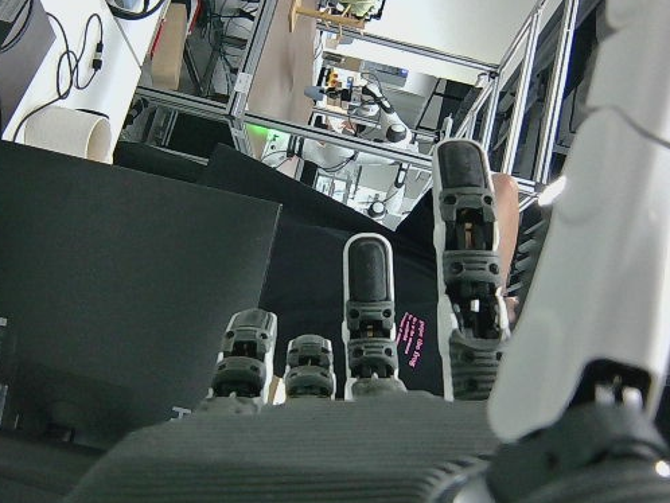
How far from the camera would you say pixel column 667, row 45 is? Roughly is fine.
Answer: ~8 cm
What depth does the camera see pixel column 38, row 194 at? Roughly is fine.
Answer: ~62 cm
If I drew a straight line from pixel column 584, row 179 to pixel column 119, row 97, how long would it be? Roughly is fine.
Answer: ~120 cm
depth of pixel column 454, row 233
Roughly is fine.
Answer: ~22 cm
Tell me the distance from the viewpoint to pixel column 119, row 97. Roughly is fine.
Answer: ~116 cm
